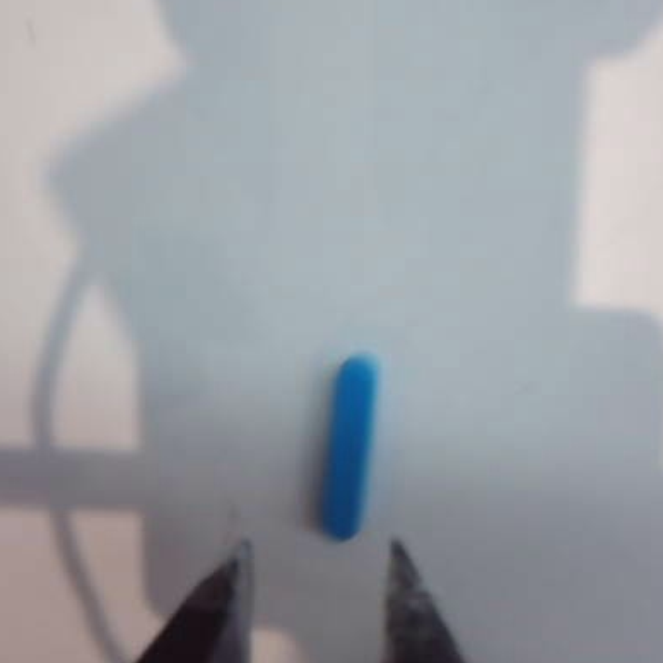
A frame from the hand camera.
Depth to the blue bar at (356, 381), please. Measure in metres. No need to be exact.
That's 0.13 metres.

